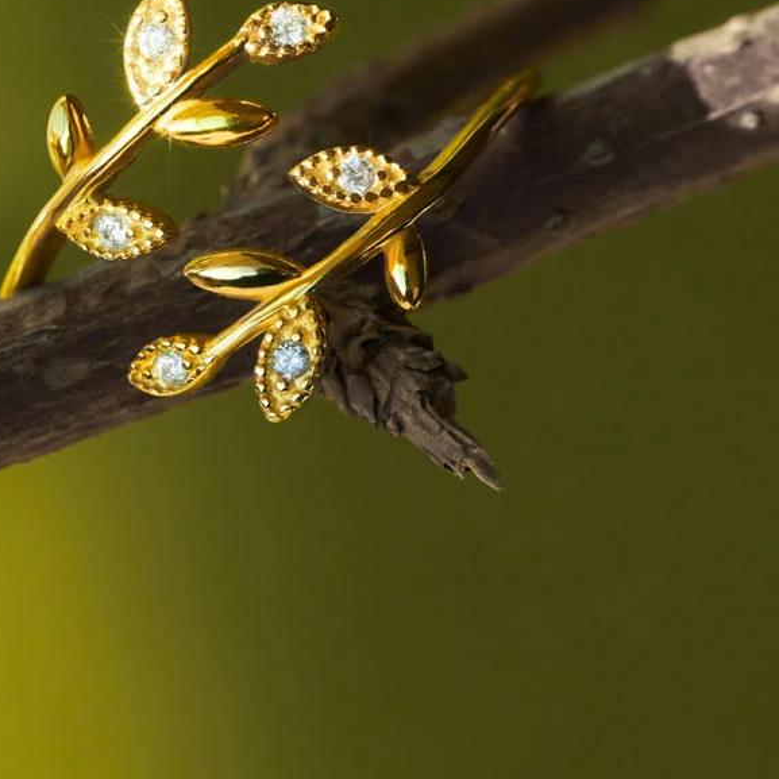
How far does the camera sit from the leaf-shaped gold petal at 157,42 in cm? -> 7.3
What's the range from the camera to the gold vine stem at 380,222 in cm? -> 7.1
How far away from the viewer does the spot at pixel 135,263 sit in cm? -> 7.5
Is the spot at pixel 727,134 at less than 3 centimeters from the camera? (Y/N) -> N
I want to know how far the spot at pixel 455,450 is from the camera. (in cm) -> 6.5
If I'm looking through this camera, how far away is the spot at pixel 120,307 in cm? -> 7.4
